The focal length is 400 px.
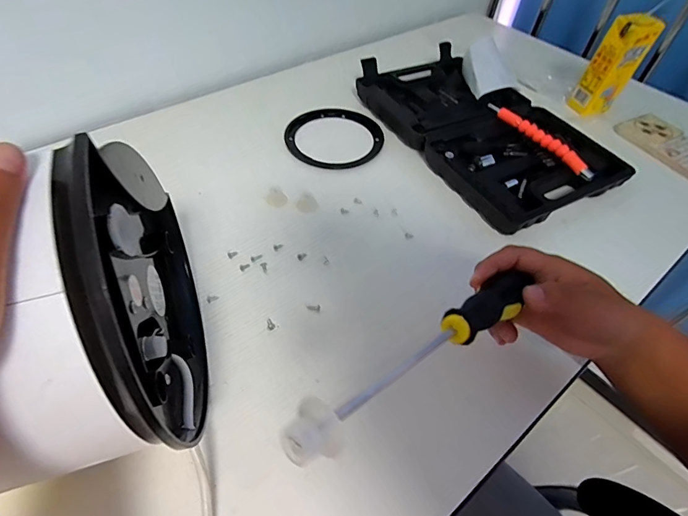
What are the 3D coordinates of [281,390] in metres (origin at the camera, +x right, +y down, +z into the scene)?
(-0.051, 0.108, 0.330)

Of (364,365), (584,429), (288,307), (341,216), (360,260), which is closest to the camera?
(364,365)

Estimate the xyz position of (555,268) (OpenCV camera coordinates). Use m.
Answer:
(0.153, 0.007, 0.291)

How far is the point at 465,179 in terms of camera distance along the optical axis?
472 millimetres

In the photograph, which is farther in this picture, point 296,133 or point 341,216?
point 296,133

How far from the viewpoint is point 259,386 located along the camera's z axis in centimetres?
33.2

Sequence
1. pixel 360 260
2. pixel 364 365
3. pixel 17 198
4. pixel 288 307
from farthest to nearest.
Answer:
pixel 360 260 → pixel 288 307 → pixel 364 365 → pixel 17 198

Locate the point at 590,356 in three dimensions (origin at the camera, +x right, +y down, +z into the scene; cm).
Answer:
(19.3, 7.7, 31.6)

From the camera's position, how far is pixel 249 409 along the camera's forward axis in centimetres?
31.9

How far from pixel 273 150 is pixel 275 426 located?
35.4cm

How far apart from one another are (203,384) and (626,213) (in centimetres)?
74.4

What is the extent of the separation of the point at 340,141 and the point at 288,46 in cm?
107.0

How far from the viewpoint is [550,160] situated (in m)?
0.51

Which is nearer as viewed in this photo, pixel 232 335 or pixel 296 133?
pixel 232 335

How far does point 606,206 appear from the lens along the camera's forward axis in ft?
2.39

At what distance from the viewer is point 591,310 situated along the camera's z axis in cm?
27.8

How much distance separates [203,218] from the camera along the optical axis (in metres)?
0.45

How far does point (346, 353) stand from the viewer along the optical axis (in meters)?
0.35

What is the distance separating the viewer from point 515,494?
460 mm

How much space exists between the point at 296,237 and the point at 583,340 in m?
0.28

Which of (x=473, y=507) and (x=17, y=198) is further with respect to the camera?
(x=473, y=507)

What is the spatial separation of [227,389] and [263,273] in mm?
120

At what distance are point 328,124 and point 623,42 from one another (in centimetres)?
42.6
